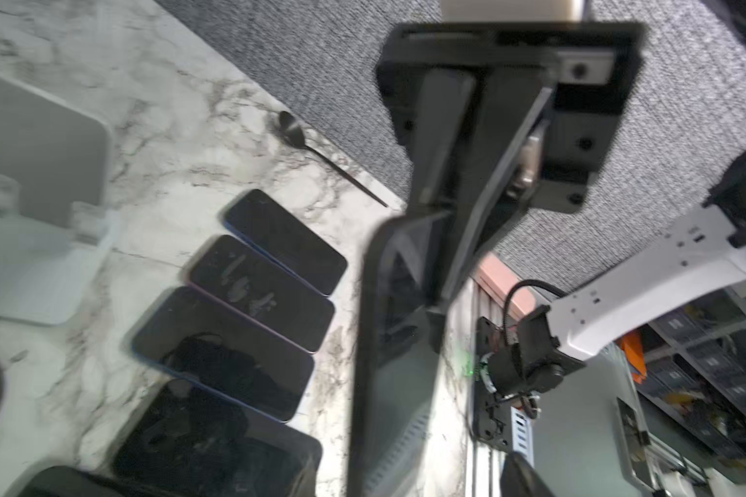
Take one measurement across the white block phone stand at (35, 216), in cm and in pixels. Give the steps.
Actual size: about 15.0 cm
Edge pixels: (19, 320), (55, 96)
Size in pixels = sqrt((55 - 19)^2 + (320 - 96)^2) = 227 px
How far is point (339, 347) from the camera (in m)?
0.387
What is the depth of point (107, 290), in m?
0.276
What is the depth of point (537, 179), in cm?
14.8
